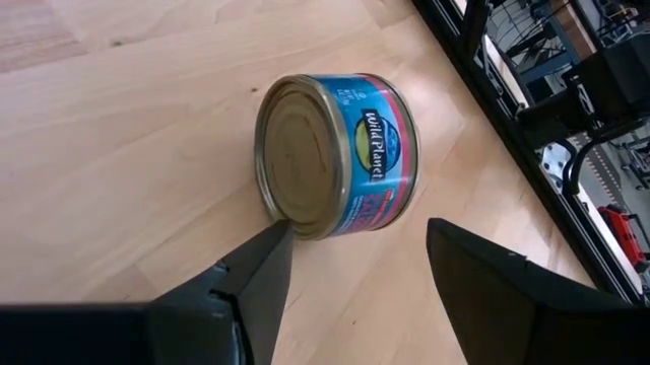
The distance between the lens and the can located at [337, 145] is 13.0 centimeters.
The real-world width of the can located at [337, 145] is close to 8.5 centimeters.
